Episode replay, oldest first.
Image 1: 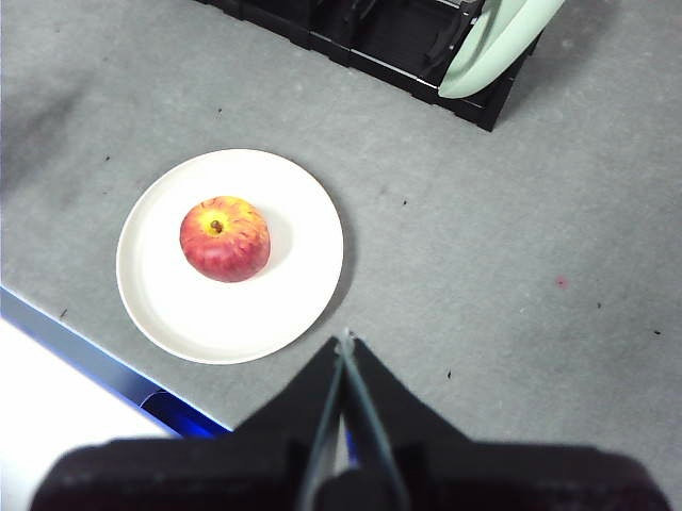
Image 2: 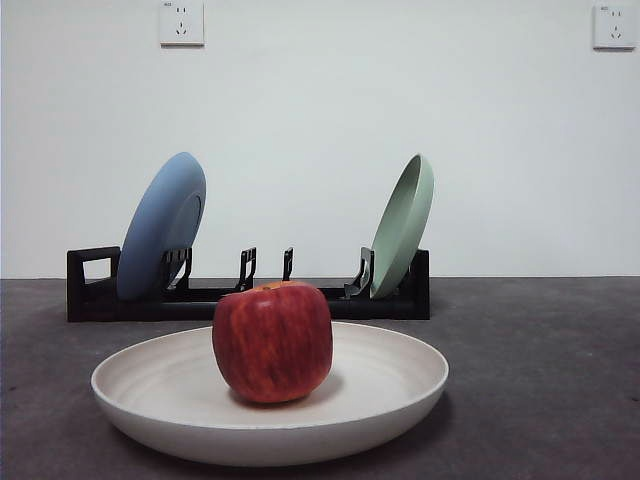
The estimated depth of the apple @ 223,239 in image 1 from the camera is 38.2 cm.
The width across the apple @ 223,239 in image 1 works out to 7.2 cm.
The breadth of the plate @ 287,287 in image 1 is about 20.1 cm.
